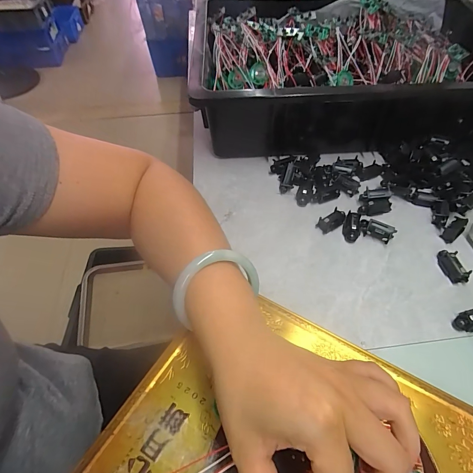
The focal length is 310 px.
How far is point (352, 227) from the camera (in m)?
0.325
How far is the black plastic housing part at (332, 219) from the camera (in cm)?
33.8
